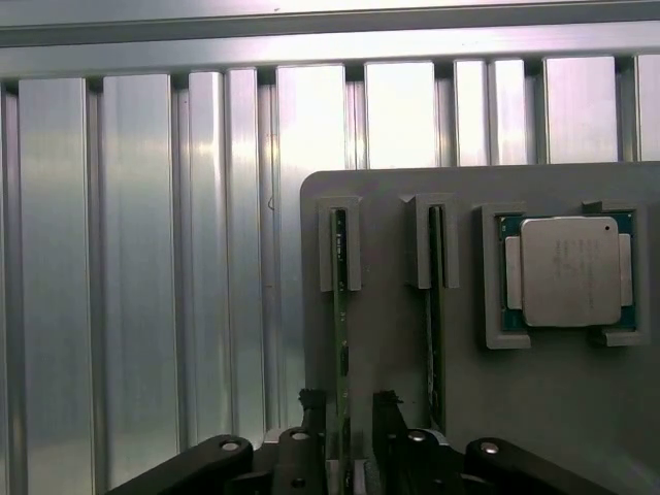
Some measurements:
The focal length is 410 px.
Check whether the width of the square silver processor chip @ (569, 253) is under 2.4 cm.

no

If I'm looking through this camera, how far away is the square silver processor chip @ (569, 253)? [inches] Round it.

6 in

